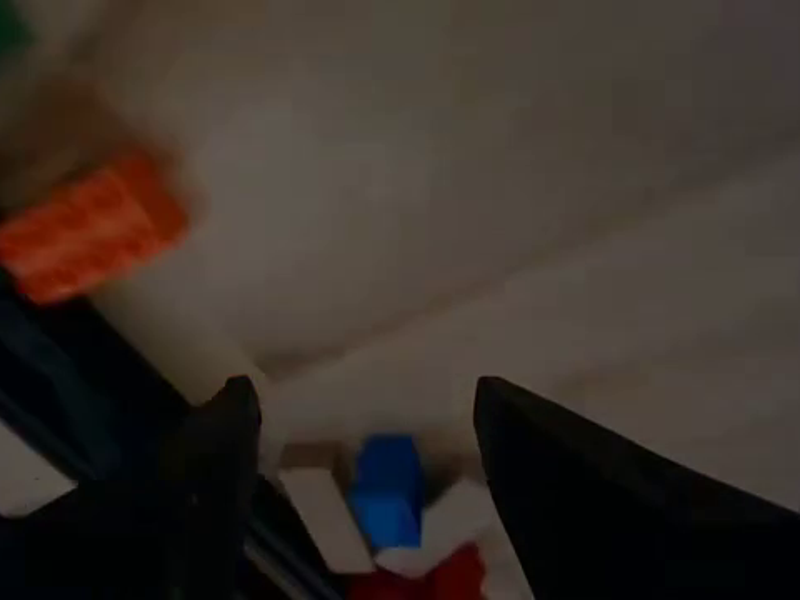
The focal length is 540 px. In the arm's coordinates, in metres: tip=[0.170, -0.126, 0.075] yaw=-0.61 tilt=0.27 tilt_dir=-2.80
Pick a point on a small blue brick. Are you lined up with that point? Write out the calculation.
Small blue brick: at (387, 490)
Spot straight below the gripper: (393, 229)
Offset right in the picture ≈ 0.005 m
Offset up in the picture ≈ -0.099 m
Picture right, in the arm's axes = (cos(yaw), sin(yaw)) = (cos(-0.61), sin(-0.61)) = (0.820, -0.573)
Picture up, in the arm's axes = (-sin(yaw), cos(yaw)) = (0.573, 0.820)
Move = offset right * picture right + offset up * picture up = 0.005 * (0.820, -0.573) + (-0.099) * (0.573, 0.820) = (-0.053, -0.084) m
Target = tip + move = (0.170, -0.126) + (-0.053, -0.084) = (0.117, -0.210) m
Length of the move = sqrt((-0.053)^2 + (-0.084)^2) = 0.099 m
Lined up (within 0.02 m)? 0.099 >= 0.02, so no
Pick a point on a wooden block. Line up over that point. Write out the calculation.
Wooden block: at (309, 459)
Spot straight below the gripper: (393, 229)
Offset right in the picture ≈ -0.030 m
Offset up in the picture ≈ -0.111 m
Picture right, in the arm's axes = (cos(yaw), sin(yaw)) = (cos(-0.61), sin(-0.61)) = (0.820, -0.573)
Picture up, in the arm's axes = (-sin(yaw), cos(yaw)) = (0.573, 0.820)
Move = offset right * picture right + offset up * picture up = -0.030 * (0.820, -0.573) + (-0.111) * (0.573, 0.820) = (-0.088, -0.074) m
Target = tip + move = (0.170, -0.126) + (-0.088, -0.074) = (0.082, -0.200) m
Length of the move = sqrt((-0.088)^2 + (-0.074)^2) = 0.115 m
Lined up to begin with (within 0.02 m)? 0.115 >= 0.02, so no
